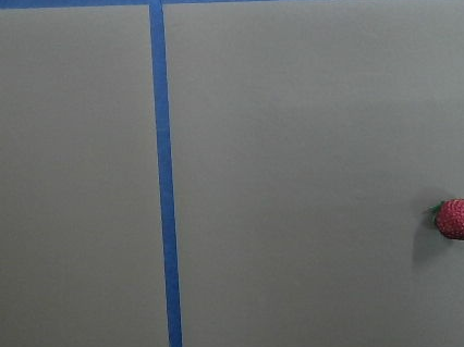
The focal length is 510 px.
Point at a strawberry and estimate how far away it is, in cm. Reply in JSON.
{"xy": [458, 215], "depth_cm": 35.7}
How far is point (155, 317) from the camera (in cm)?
36.9
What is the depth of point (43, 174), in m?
0.356
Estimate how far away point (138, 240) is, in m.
0.364
